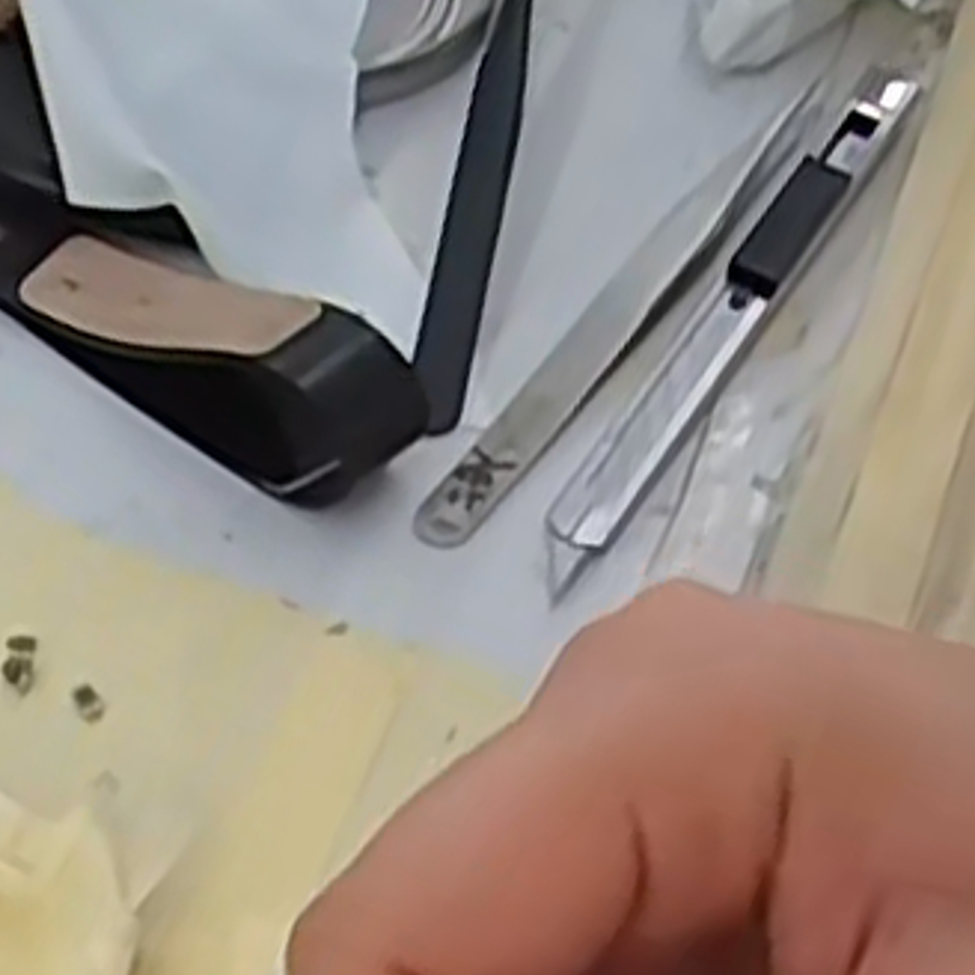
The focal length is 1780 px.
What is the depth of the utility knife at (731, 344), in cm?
31.4
